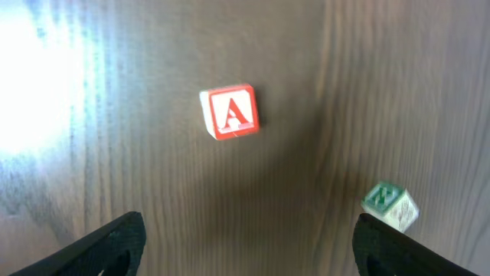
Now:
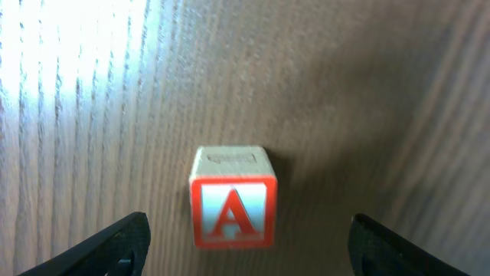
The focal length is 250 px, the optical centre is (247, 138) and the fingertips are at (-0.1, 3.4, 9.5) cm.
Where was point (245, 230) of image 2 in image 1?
[242, 122]
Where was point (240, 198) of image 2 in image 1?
[235, 102]
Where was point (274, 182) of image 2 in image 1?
[252, 89]
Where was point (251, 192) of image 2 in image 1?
[240, 97]
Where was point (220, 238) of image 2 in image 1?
[229, 129]
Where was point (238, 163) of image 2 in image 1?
[228, 87]
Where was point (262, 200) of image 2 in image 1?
[248, 101]
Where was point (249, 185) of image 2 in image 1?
[239, 92]
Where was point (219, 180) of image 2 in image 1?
[221, 91]
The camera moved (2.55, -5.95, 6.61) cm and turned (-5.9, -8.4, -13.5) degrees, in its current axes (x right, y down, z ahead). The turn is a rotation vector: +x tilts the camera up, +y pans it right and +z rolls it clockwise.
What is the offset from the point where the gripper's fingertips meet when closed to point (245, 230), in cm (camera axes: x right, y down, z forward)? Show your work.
In image 1: (242, 122)
Lens distortion: small
Without the rotation = (242, 122) rotated by (5.9, 8.4, 13.5) degrees = (286, 99)
Shift in y = 99 - 230 = -131 px
Pixels from centre = 99 - 138 = -39 px
Depth = (focal length * move down - pixels from centre * move ahead) / shift = (250 * (-5.95) - (-39) * 6.61) / (-131) = (-1487.5 - (-257.79)) / (-131) = -1229.71 / (-131) = 9.4 cm
Right of the camera = (x - centre x) * depth / focal length = (245 - 247) * 9.4 / 250 = -0.1 cm
Down from the camera = (y - centre y) * depth / focal length = (230 - 138) * 9.4 / 250 = 3.5 cm
From the fingertips = (right, down, depth) - fingertips = (-0.1, 3.5, 9.4) - (-0.1, 3.4, 9.5) = (0.0, 0.1, -0.1) cm
If I closed now, would that point be between the fingertips? yes
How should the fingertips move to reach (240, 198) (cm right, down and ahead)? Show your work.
In image 1: (235, 102)
Lens distortion: small
Without the rotation = (235, 102) rotated by (5.9, 8.4, 13.5) degrees = (284, 78)
Shift in y = 78 - 198 = -120 px
Pixels from centre = 78 - 138 = -60 px
Depth = (focal length * move down - pixels from centre * move ahead) / shift = (250 * (-5.95) - (-60) * 6.61) / (-120) = (-1487.5 - (-396.6)) / (-120) = -1090.9 / (-120) = 9.1 cm
Right of the camera = (x - centre x) * depth / focal length = (240 - 247) * 9.1 / 250 = -0.3 cm
Down from the camera = (y - centre y) * depth / focal length = (198 - 138) * 9.1 / 250 = 2.2 cm
From the fingertips = (right, down, depth) - fingertips = (-0.3, 2.2, 9.1) - (-0.1, 3.4, 9.5) = (-0.2, -1.2, -0.4) cm
If I closed now, would that point be between the fingertips? maybe
